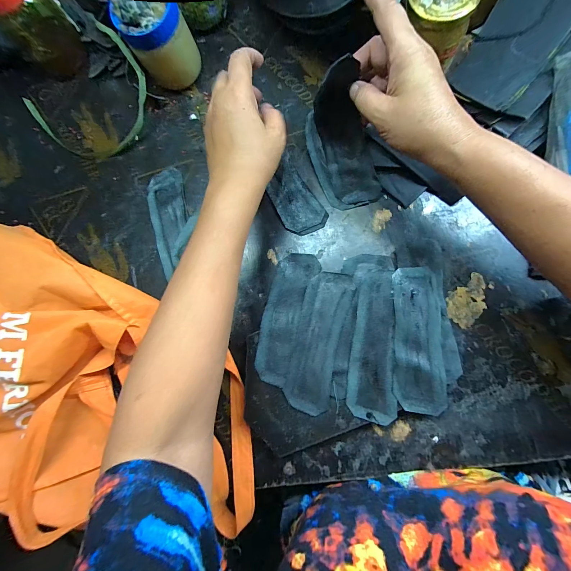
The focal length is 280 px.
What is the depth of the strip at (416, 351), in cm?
28.6
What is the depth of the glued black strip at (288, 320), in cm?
31.8
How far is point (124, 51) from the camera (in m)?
0.359
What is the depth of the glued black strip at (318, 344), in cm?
30.0
